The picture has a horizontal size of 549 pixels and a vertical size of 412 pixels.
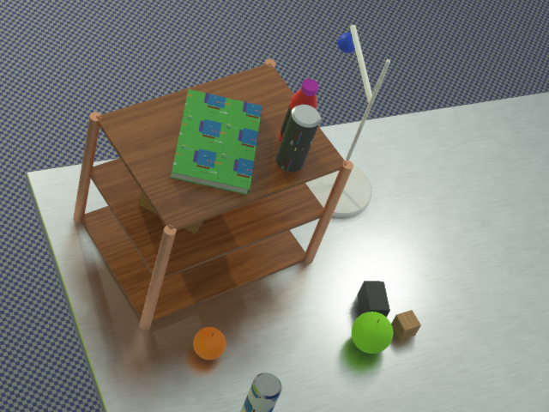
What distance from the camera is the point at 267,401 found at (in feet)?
7.200

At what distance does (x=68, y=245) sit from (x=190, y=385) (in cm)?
38.1

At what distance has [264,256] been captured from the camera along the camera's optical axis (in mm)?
2531

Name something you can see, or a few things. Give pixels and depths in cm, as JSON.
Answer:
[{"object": "box", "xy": [373, 298], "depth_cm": 247.3}, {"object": "block", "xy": [406, 324], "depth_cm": 246.8}]

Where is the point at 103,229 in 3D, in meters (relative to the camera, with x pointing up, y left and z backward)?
(-0.047, 0.340, -2.483)

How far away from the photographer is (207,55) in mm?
3749

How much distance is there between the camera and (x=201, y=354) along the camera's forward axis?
2.334 metres

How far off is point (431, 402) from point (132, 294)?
614mm

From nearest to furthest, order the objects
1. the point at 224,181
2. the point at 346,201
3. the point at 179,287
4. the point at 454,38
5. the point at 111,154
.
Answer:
1. the point at 224,181
2. the point at 179,287
3. the point at 346,201
4. the point at 111,154
5. the point at 454,38

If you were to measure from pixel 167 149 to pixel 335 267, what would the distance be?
502mm

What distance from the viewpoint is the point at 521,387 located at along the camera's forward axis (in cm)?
248.5

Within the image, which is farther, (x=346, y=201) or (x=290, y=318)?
(x=346, y=201)

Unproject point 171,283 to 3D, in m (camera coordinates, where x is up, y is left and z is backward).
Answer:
(-0.152, 0.202, -2.440)

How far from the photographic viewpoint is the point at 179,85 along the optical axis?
3649mm

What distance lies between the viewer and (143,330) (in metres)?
2.371

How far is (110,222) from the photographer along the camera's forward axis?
249.7 centimetres

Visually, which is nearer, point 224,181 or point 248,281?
point 224,181

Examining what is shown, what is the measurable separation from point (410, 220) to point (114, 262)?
2.160 ft
